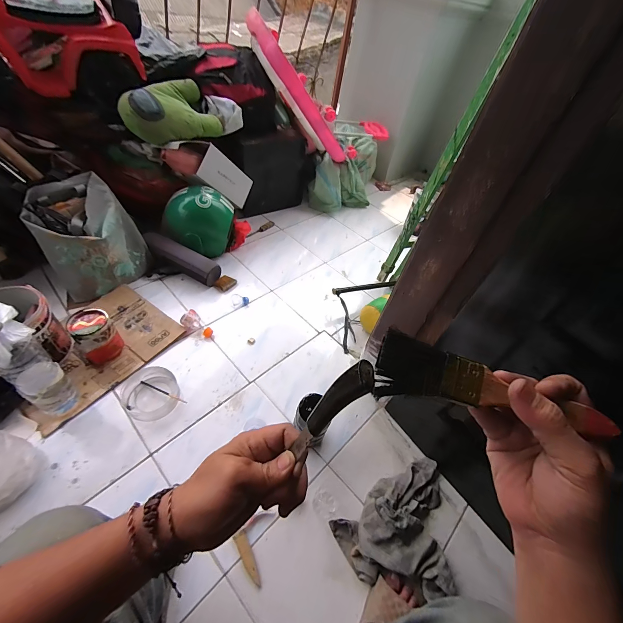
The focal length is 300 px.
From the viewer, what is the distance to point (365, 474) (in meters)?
0.76

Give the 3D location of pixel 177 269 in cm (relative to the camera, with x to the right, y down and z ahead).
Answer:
(-51.7, -16.4, 117.9)

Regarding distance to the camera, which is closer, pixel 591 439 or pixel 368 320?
pixel 591 439

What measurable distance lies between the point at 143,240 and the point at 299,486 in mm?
1116

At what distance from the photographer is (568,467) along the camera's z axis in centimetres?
18.9

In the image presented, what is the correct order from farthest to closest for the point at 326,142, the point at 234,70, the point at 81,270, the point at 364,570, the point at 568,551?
the point at 326,142, the point at 234,70, the point at 81,270, the point at 364,570, the point at 568,551

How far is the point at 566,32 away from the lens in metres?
0.34

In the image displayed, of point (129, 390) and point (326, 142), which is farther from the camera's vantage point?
point (326, 142)

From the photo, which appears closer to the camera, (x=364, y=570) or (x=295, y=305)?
(x=364, y=570)

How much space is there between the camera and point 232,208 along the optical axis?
3.931 ft

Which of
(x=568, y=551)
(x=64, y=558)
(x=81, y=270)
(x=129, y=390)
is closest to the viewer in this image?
(x=568, y=551)

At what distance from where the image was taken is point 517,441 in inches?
9.19

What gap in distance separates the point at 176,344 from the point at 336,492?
64.0 cm

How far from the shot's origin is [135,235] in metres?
1.09

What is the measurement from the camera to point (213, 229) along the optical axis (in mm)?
1201

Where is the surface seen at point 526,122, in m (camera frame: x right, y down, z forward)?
(0.284, -0.249, 0.402)

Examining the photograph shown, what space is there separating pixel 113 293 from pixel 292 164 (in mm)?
979

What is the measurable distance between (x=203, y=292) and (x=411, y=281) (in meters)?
0.78

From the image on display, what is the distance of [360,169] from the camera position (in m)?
1.67

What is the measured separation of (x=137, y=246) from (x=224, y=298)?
0.36 meters

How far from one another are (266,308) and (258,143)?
2.475ft

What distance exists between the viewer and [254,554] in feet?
2.11

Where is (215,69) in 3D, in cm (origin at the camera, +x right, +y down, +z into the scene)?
(-37.2, -93.6, 118.1)
